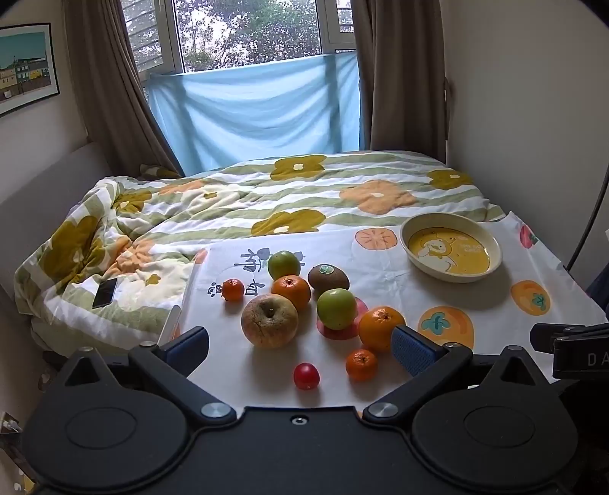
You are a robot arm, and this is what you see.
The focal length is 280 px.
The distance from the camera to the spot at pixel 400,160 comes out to 1.30 m.
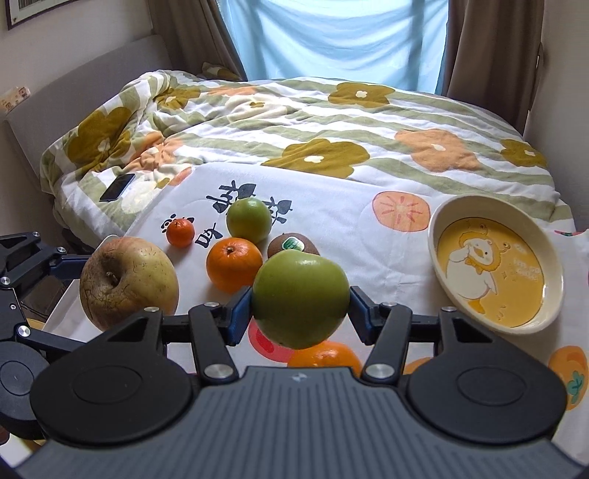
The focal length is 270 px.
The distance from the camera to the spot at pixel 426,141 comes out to 0.80 m.
